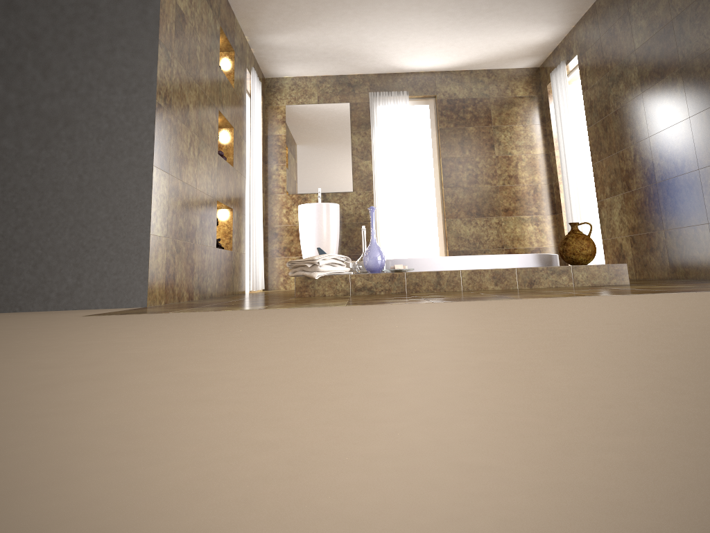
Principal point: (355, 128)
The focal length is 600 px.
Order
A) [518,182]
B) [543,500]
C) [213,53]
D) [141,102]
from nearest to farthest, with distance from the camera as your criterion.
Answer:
[543,500] → [141,102] → [213,53] → [518,182]

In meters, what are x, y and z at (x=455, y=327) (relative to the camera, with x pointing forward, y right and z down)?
(1.20, 0.20, 0.40)

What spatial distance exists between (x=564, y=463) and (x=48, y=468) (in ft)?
0.99

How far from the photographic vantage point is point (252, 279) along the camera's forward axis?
18.6ft

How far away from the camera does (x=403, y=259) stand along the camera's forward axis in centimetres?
381

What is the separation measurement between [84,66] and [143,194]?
803mm

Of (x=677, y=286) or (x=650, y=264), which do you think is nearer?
(x=677, y=286)

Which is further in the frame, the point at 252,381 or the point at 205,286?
the point at 205,286

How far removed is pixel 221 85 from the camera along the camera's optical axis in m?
4.86

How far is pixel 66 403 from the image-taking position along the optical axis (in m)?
0.56

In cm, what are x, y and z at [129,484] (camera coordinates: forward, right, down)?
(32, -12, 19)

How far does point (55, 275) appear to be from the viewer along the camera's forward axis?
3015 millimetres

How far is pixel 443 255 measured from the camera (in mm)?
6862

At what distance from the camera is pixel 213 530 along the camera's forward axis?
26cm

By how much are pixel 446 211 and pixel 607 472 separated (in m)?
6.68

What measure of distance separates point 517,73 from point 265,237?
11.7 feet

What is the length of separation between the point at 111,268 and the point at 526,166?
5.13m

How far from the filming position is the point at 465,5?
18.1 ft

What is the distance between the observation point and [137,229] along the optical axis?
3067 millimetres

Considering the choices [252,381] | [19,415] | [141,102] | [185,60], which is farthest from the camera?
[185,60]

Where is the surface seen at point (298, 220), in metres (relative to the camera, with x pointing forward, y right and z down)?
(6.87, -0.65, 1.05)

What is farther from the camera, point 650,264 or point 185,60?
point 650,264

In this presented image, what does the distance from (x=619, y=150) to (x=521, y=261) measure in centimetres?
191
